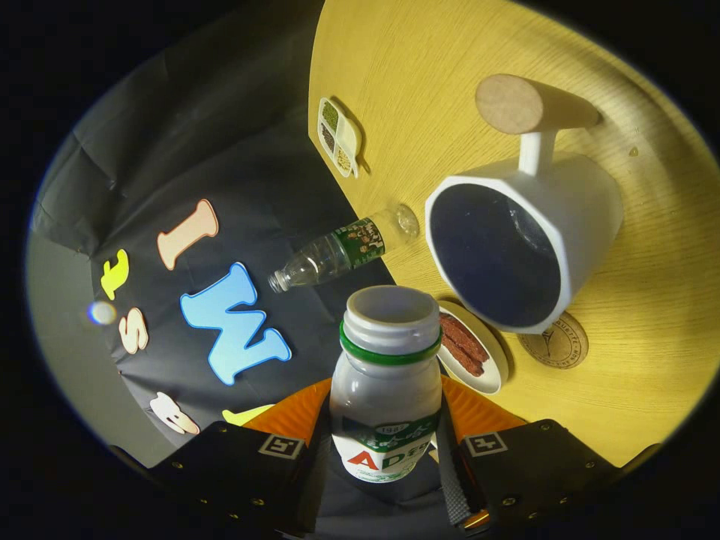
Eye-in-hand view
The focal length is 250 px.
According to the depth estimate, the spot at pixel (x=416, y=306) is 10.3 centimeters from the camera.
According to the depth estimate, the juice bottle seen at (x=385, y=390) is 9.0 centimeters from the camera.
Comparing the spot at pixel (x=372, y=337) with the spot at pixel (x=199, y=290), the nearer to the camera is the spot at pixel (x=372, y=337).
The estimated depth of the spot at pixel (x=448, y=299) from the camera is 41.8 centimeters.
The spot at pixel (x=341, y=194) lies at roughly 79.8 centimeters from the camera.
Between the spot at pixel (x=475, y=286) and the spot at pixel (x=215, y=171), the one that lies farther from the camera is the spot at pixel (x=215, y=171).
